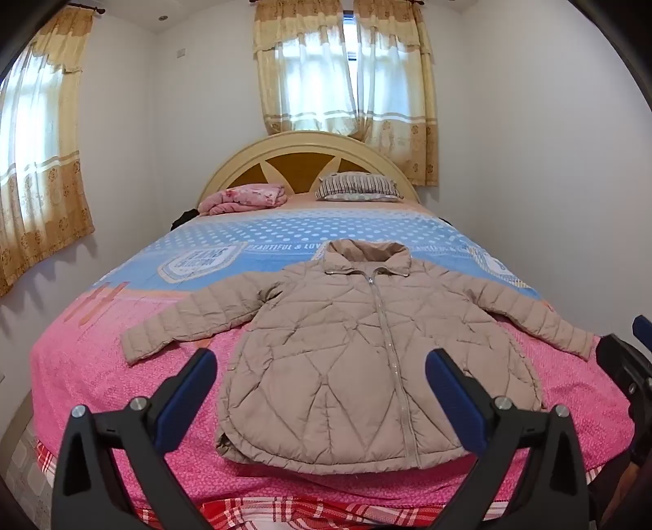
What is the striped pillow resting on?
The bed, near the headboard
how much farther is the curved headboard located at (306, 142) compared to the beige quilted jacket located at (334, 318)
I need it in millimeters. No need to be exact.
1332
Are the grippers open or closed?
Both are open
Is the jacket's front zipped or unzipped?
The jacket's front is zipped up most of the way.
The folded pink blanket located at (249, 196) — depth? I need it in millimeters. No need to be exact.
1495
